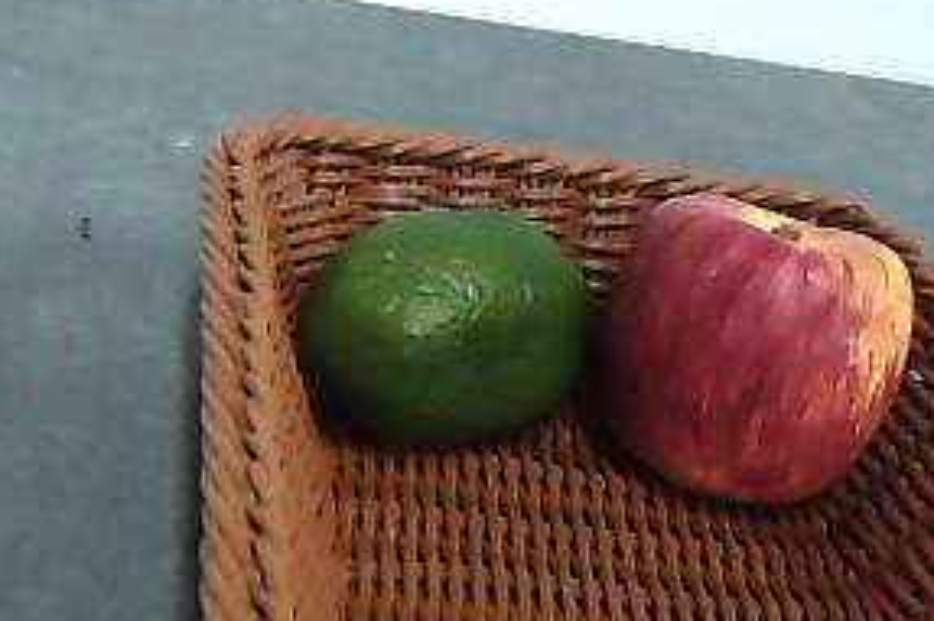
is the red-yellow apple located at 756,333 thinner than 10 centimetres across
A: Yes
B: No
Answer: A: Yes
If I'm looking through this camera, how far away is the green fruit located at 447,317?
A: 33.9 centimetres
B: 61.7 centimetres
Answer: A: 33.9 centimetres
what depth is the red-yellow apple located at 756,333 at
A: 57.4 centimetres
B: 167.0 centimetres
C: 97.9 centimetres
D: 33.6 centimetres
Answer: D: 33.6 centimetres
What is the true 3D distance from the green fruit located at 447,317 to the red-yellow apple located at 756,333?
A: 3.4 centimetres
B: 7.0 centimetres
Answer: B: 7.0 centimetres
